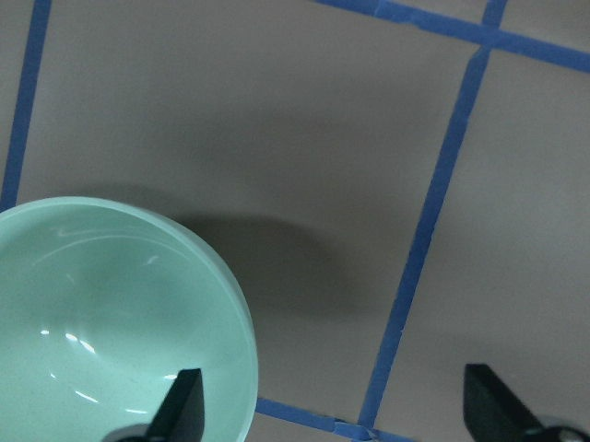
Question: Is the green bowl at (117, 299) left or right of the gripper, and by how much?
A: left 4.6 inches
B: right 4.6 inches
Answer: A: left 4.6 inches

